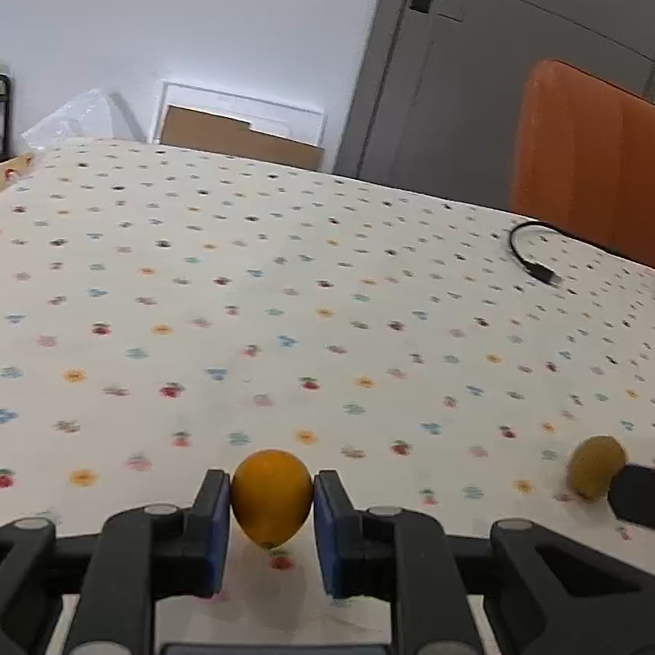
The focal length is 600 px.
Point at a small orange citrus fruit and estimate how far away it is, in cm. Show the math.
Position in the image: (270, 482)
Edge pixels: (240, 526), (302, 463)
Size in the image = √((302 − 240)² + (526 − 463)²) = 88 px
True size ≈ 2.3 cm
Depth = focal length × true size ÷ size in the image = 600 × 2.3 ÷ 88 = 15.7 cm
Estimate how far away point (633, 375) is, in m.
0.307
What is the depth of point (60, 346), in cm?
22.7
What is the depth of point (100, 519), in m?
0.167
